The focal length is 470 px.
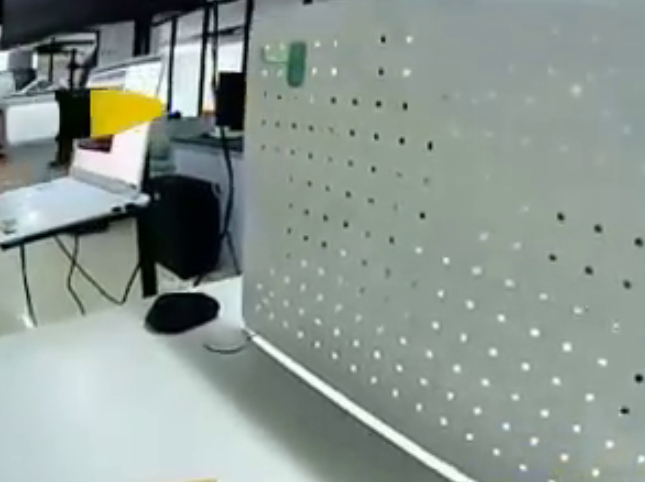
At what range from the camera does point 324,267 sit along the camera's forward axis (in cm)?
41.9

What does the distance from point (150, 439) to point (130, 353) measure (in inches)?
6.07

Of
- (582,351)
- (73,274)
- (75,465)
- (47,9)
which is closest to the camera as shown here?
(582,351)

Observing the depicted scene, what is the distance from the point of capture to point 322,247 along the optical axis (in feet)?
1.38

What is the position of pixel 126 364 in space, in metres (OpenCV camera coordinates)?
(-0.217, 0.134, 0.469)

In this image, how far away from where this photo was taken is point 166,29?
569.3 centimetres

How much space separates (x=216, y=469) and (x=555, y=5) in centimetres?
40.8

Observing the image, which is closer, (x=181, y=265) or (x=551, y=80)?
(x=551, y=80)

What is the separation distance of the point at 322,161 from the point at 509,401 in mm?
248

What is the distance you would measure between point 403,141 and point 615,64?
0.540 feet

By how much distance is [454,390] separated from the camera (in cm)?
32.6

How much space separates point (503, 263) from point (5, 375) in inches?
19.78

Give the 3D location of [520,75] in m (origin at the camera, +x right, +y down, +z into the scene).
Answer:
(0.120, -0.102, 0.253)

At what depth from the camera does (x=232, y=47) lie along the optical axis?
4945 mm

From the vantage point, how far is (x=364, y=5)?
0.34 meters

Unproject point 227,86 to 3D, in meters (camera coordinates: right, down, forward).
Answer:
(-0.578, -0.951, 2.712)

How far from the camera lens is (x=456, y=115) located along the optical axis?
29.3cm

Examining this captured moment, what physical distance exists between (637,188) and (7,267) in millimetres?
3322

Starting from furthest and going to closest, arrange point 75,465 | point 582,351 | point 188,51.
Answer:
point 188,51, point 75,465, point 582,351

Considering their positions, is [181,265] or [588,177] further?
[181,265]

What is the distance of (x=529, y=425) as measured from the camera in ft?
0.92

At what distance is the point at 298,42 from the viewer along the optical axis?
1.313ft
